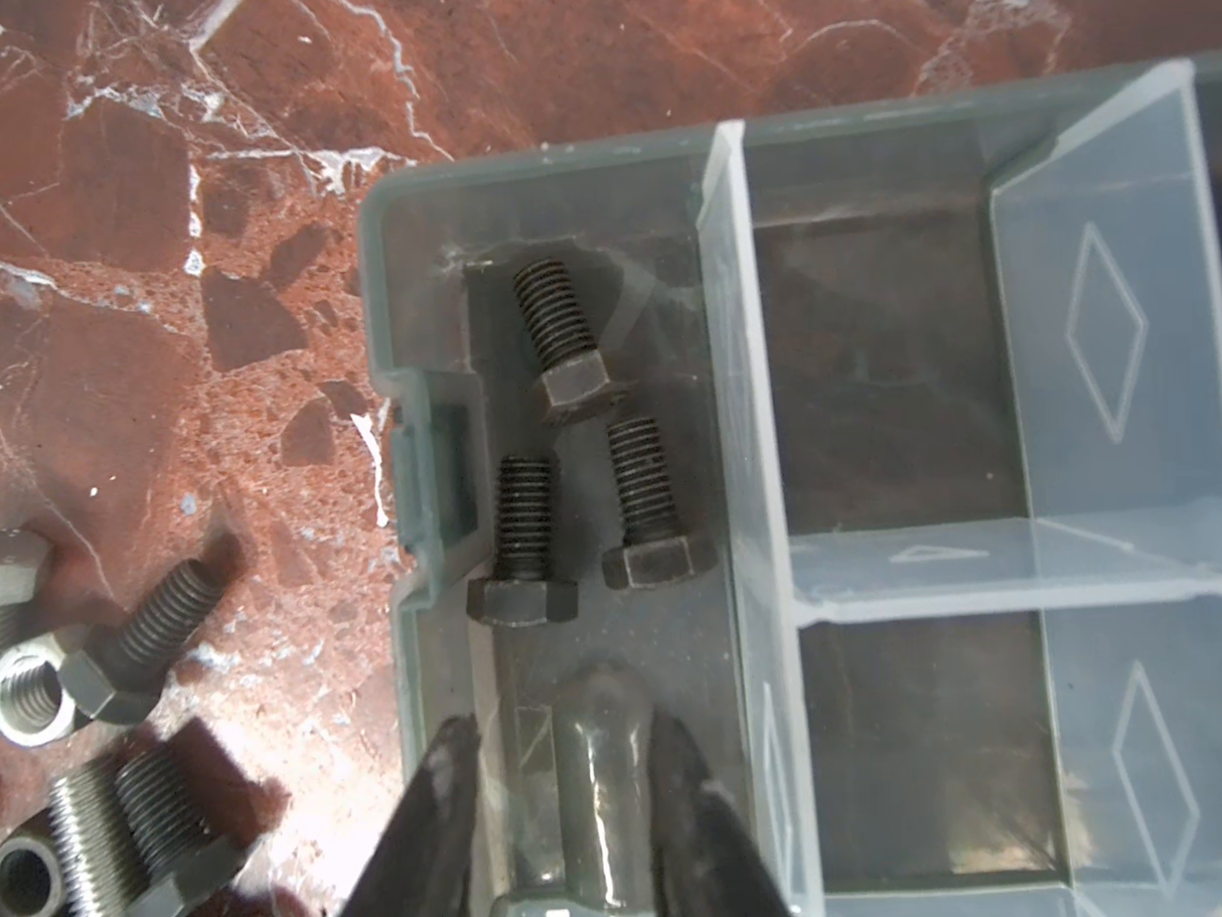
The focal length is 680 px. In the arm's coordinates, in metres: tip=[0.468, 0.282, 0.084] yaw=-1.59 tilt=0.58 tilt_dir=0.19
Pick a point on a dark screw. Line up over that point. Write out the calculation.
Dark screw: pixel (521, 598)
Going straight down, the gripper lands at: (585, 619)
Offset right in the image ≈ -0.011 m
Offset up in the image ≈ 0.010 m
Image right, in the arm's axes = (cos(yaw), sin(yaw)) = (cos(-1.59), sin(-1.59)) = (-0.019, -1.000)
Image up, in the arm's axes = (-sin(yaw), cos(yaw)) = (1.000, -0.019)
Move = offset right × image right + offset up × image up = -0.011 × (-0.019, -1.000) + 0.010 × (1.000, -0.019) = (0.010, 0.011) m
New position = tip + move = (0.468, 0.282) + (0.010, 0.011) = (0.478, 0.293) m
Distance to move = √(0.010² + 0.011²) = 0.015 m
Already lined up (within 0.02 m)? 0.015 < 0.02, so yes
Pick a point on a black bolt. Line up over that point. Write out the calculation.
Black bolt: pixel (649, 510)
Going straight down, the gripper lands at: (585, 619)
Offset right in the image ≈ 0.016 m
Offset up in the image ≈ 0.025 m
Image right, in the arm's axes = (cos(yaw), sin(yaw)) = (cos(-1.59), sin(-1.59)) = (-0.019, -1.000)
Image up, in the arm's axes = (-sin(yaw), cos(yaw)) = (1.000, -0.019)
Move = offset right × image right + offset up × image up = 0.016 × (-0.019, -1.000) + 0.025 × (1.000, -0.019) = (0.025, -0.016) m
New position = tip + move = (0.468, 0.282) + (0.025, -0.016) = (0.493, 0.266) m
Distance to move = √(0.025² + (-0.016)²) = 0.030 m
Already lined up (within 0.02 m)? 0.030 ≥ 0.02, so no
